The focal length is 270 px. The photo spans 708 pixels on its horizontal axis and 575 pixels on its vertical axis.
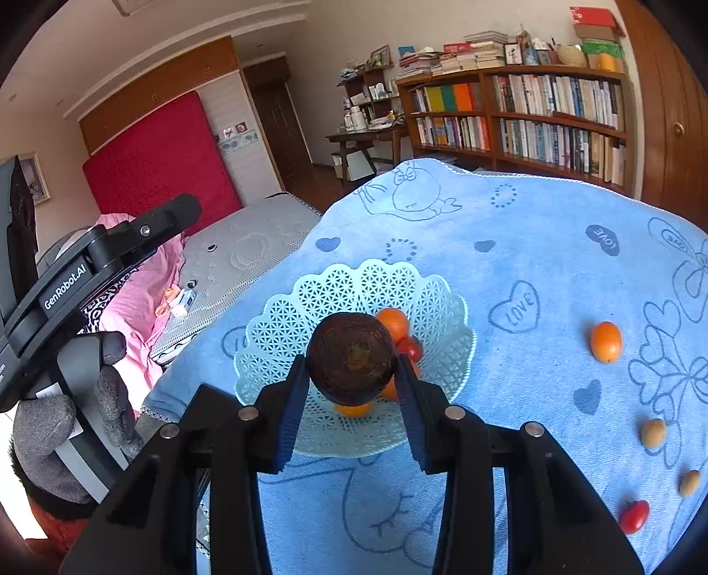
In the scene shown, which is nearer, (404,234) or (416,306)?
(416,306)

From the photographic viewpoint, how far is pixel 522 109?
96.4cm

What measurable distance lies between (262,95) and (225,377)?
5.915 metres

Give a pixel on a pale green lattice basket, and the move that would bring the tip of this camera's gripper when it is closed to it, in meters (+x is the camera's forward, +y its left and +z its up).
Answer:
(283, 319), offset (0.167, 0.076, 0.006)

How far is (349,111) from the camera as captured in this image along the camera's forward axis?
91.31 inches

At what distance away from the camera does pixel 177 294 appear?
1.249 meters

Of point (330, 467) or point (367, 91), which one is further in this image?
point (367, 91)

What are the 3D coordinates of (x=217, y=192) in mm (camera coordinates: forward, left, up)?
(2844, 1621, 1196)

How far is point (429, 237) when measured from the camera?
399mm

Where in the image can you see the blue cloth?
(531, 221)

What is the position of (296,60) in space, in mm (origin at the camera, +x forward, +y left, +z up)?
(3394, 962, 4010)

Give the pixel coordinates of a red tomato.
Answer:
[634, 516]

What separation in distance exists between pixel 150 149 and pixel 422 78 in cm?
294.7

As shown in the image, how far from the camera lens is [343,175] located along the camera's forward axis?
307.9cm

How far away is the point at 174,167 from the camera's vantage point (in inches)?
96.00

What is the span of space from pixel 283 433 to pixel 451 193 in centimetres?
52.0

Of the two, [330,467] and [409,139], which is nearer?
[330,467]

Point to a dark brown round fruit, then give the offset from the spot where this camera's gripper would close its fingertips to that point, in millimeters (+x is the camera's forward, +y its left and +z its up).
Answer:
(352, 354), offset (-14, 1, 9)

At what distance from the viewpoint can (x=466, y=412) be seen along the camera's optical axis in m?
0.073

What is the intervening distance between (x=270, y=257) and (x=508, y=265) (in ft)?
3.882

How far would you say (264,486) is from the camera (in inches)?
7.24
